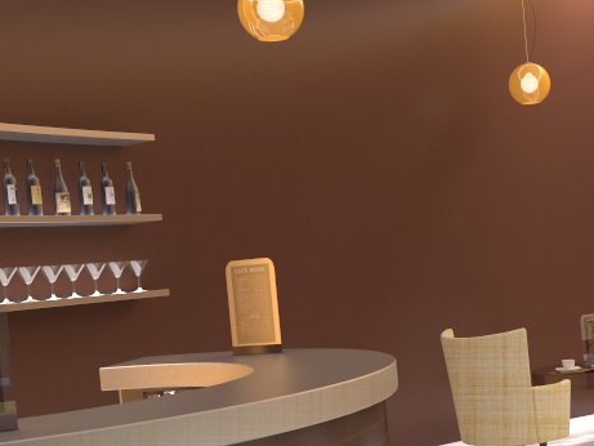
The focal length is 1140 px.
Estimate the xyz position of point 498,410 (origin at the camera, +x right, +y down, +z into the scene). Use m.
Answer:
(1.13, 1.06, 6.34)

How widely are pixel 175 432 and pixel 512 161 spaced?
6.14 m

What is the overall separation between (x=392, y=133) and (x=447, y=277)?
44.3 inches

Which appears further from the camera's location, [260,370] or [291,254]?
[291,254]

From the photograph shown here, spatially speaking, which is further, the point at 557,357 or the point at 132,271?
the point at 557,357

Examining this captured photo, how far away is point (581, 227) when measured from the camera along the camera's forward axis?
29.3 ft

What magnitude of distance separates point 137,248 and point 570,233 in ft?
12.3

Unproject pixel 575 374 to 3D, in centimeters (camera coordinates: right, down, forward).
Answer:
(167, 91, 672)

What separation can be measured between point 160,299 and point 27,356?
986 mm

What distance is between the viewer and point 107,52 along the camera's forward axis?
6714 mm

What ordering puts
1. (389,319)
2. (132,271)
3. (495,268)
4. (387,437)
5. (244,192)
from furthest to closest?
(495,268) → (389,319) → (244,192) → (132,271) → (387,437)

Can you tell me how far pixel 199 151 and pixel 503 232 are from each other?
2.64 metres

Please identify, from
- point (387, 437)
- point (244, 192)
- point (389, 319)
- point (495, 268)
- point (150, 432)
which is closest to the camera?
point (150, 432)

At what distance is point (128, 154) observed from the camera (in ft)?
22.1

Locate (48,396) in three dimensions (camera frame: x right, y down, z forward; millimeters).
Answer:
(-1289, 910, 6128)

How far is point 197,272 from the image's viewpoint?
23.1 ft

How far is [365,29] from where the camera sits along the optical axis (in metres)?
8.08

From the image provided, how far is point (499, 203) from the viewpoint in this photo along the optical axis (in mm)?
8590

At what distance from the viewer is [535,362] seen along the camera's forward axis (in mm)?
8634

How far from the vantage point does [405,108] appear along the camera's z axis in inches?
324

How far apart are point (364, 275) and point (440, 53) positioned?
179 centimetres

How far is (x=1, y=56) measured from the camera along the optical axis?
6.14 m

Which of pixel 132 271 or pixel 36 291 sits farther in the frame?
pixel 132 271
